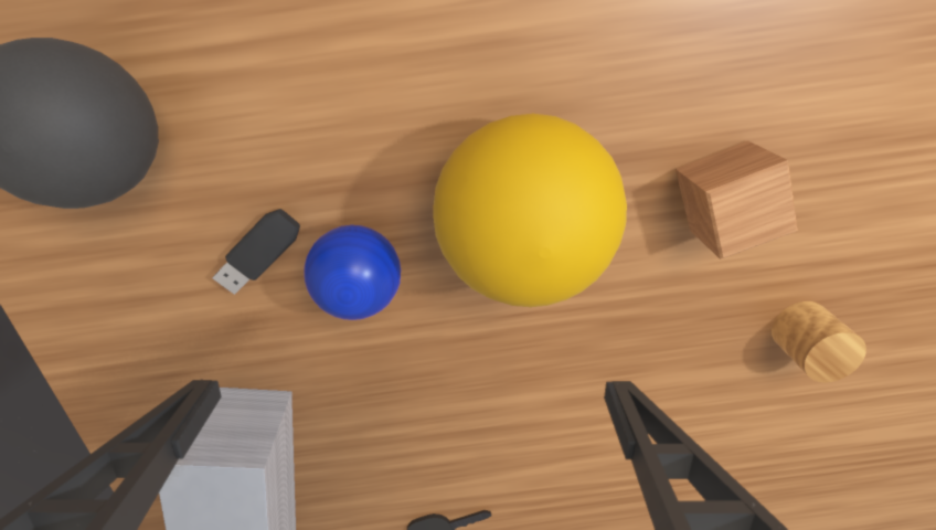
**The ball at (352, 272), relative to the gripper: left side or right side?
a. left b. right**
a

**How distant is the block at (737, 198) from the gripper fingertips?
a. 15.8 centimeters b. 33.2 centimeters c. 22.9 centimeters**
a

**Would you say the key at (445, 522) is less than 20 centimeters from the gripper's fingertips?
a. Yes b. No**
b

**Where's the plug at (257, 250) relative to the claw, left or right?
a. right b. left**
b

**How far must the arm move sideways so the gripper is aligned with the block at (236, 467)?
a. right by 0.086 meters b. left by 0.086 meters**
b

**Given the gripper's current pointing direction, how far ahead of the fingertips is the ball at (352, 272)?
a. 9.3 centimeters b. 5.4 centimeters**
a

